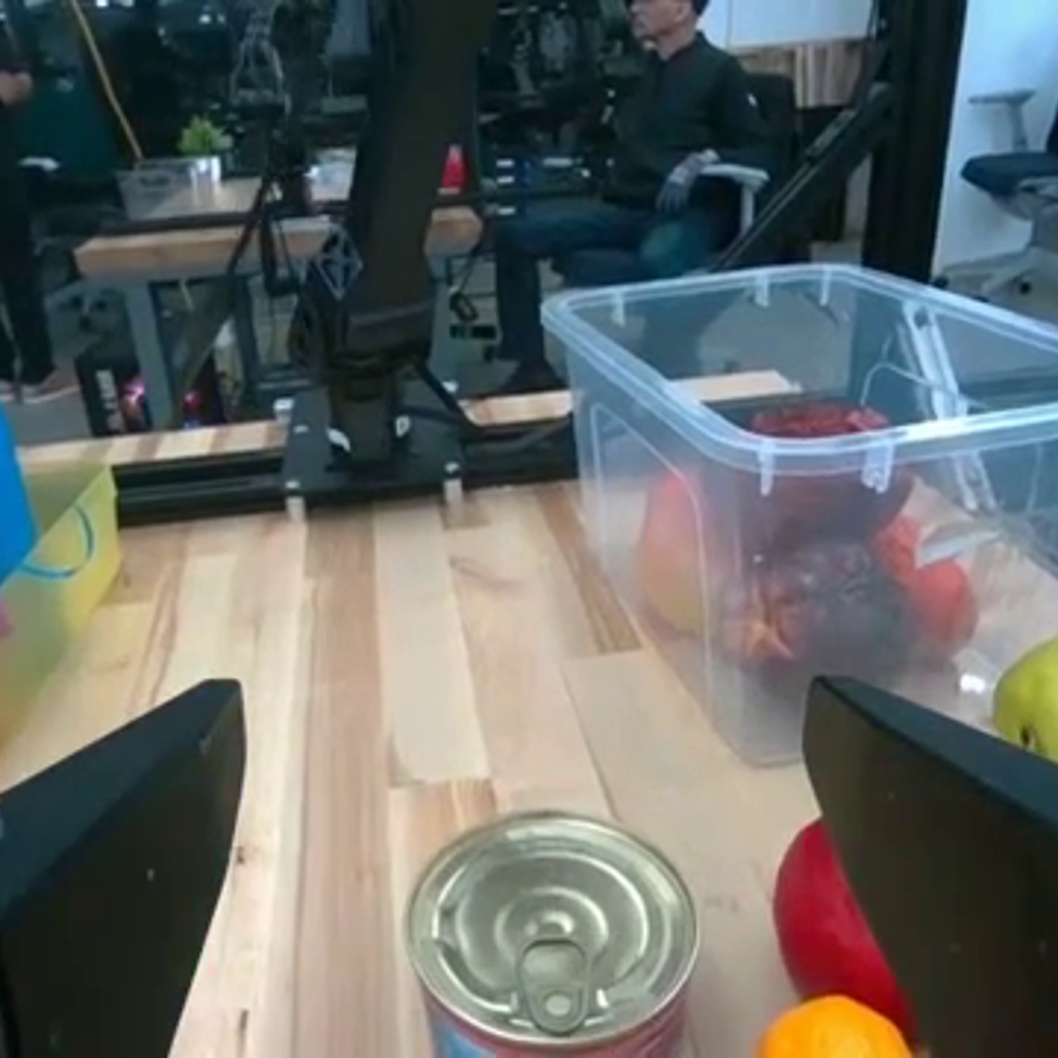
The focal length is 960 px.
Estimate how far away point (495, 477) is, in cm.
66.2
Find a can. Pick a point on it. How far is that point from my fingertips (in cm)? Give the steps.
Where the fingertips would meet: pixel (544, 704), depth: about 11.0 cm
Can: pixel (551, 921), depth: about 28.0 cm
Forward = object depth - fingertip depth = 28.0 - 11.0 = 17.0 cm
Right of the fingertips: about 1.8 cm
Down from the fingertips: about 9.4 cm
Total distance = sqrt(forward^2 + right^2 + down^2) = sqrt(17.0^2 + 1.8^2 + 9.4^2) = 19.5 cm
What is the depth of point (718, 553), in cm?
35.8
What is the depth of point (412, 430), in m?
0.685
